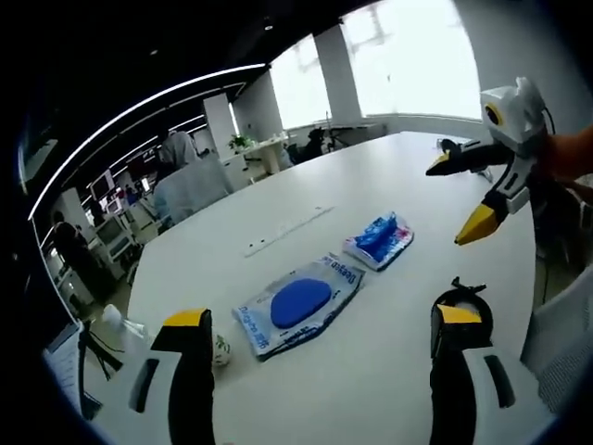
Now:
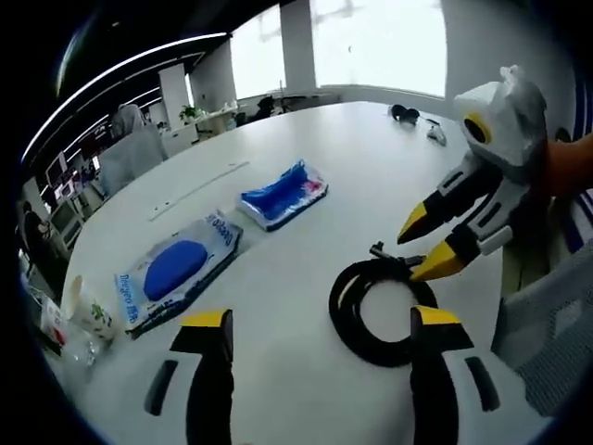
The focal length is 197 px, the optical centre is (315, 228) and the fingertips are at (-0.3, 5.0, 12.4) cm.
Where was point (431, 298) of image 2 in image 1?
[488, 313]
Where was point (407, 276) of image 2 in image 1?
[474, 299]
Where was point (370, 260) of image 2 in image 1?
[451, 290]
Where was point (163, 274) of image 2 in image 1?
[291, 307]
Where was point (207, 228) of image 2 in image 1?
[326, 269]
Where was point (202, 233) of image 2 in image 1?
[322, 273]
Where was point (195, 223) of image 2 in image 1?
[310, 264]
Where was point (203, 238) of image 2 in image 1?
[325, 277]
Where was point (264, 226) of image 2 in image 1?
[375, 268]
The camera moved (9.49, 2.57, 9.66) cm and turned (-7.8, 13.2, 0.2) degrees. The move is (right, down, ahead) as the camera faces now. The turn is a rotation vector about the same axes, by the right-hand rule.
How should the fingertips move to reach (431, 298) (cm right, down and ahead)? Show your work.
In image 1: (488, 313)
Lens distortion: too large to triangulate
Depth ≈ 15.7 cm
Right of the camera ≈ 11.1 cm
Down from the camera ≈ 6.7 cm
From the fingertips = (right, down, depth) - fingertips = (11.1, 6.7, 15.7) - (-0.3, 5.0, 12.4) = (11.4, 1.7, 3.3) cm
Between the fingers? no
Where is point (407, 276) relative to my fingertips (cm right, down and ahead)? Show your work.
In image 1: (474, 299)
Lens distortion: too large to triangulate
Depth ≈ 18.3 cm
Right of the camera ≈ 9.4 cm
Down from the camera ≈ 5.0 cm
From the fingertips = (right, down, depth) - fingertips = (9.4, 5.0, 18.3) - (-0.3, 5.0, 12.4) = (9.7, 0.0, 5.9) cm
Between the fingers? no
